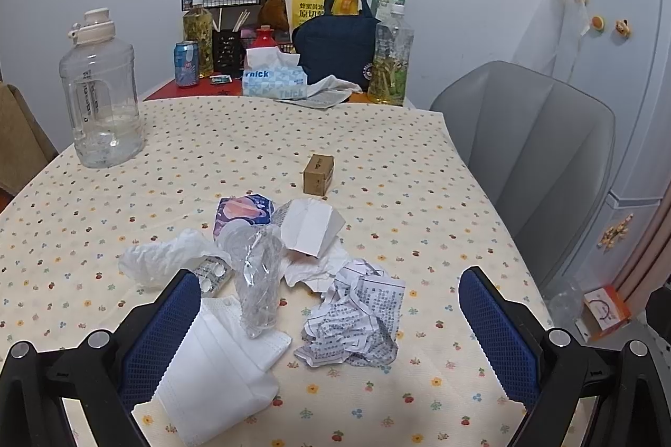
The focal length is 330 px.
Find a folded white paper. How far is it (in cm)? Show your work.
Pixel: (309, 226)
Edges: (283, 217), (336, 236)
Size in pixels = √((336 - 283)² + (236 - 217)²) = 56 px
True size ≈ 4.7 cm
Distance from the camera = focal length · true size / size in pixels = 330 · 4.7 / 56 = 27.7 cm
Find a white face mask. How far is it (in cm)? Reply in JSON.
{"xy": [217, 377], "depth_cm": 17.1}
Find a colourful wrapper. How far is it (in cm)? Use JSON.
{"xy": [243, 211], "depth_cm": 31.6}
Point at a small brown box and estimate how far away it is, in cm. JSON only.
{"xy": [318, 174], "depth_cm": 37.5}
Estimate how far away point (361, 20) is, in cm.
72.1
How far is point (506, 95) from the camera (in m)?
0.68
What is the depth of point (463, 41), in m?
1.04
